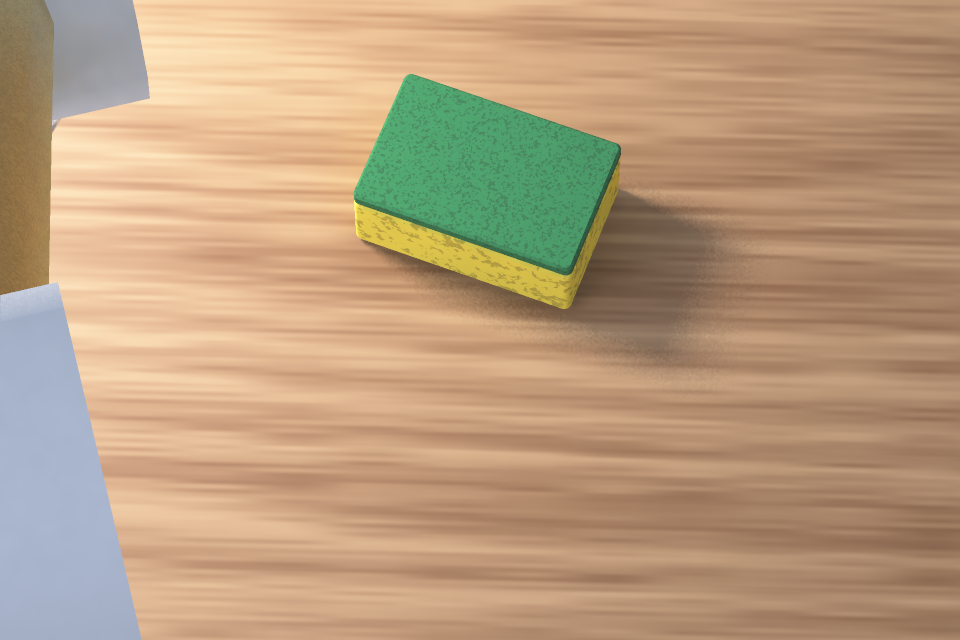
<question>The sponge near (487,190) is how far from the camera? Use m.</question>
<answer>The sponge near (487,190) has a depth from the camera of 1.44 metres.</answer>
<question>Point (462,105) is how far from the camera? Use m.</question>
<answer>Point (462,105) has a depth from the camera of 1.46 metres.</answer>
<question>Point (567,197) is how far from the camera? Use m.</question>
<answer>Point (567,197) has a depth from the camera of 1.44 metres.</answer>
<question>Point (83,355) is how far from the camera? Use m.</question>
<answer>Point (83,355) has a depth from the camera of 1.46 metres.</answer>
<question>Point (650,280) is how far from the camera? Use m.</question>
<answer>Point (650,280) has a depth from the camera of 1.47 metres.</answer>
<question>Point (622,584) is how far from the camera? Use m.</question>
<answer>Point (622,584) has a depth from the camera of 1.42 metres.</answer>
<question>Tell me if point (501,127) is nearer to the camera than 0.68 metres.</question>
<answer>No.</answer>
